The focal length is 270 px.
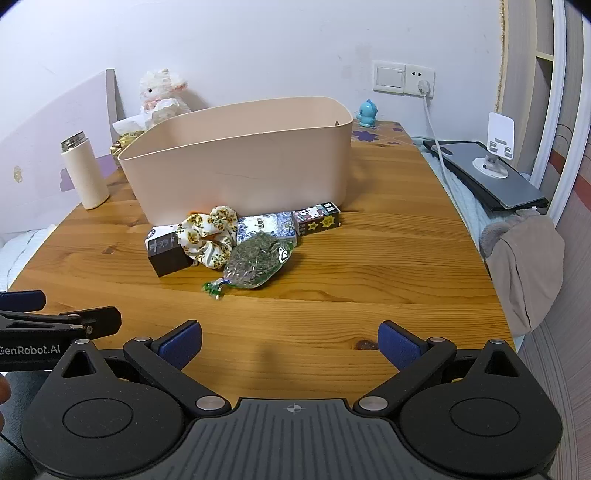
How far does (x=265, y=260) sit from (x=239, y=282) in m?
0.032

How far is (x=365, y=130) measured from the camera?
0.590 meters

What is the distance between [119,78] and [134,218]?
632mm

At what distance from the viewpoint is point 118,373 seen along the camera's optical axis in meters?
0.074

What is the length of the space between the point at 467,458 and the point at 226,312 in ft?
0.758

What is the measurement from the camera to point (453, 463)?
0.111 ft

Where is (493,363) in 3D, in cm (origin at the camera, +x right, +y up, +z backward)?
(6.9, -3.6, -7.1)

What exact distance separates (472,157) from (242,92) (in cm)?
63.0

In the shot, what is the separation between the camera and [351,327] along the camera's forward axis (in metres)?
0.223

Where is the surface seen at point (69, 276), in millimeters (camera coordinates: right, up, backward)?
(-320, -25, -300)

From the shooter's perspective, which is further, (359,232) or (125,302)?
(359,232)

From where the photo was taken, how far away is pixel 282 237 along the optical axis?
28.6 centimetres

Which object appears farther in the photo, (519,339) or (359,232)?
(519,339)

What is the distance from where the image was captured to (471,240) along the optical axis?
0.289 metres

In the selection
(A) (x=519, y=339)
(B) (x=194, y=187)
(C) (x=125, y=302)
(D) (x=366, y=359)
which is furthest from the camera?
(A) (x=519, y=339)

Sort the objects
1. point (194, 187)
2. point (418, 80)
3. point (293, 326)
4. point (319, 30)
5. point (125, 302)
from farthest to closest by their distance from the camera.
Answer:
1. point (418, 80)
2. point (319, 30)
3. point (194, 187)
4. point (125, 302)
5. point (293, 326)

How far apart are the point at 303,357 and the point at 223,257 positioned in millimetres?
130

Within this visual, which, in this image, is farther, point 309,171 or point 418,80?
point 418,80

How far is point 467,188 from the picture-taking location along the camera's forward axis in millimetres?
495

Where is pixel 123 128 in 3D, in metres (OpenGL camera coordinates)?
(-0.435, 0.337, -0.557)

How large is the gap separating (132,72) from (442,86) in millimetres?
907

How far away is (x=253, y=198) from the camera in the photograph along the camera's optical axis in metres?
0.310

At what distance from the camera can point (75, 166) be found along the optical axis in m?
0.371
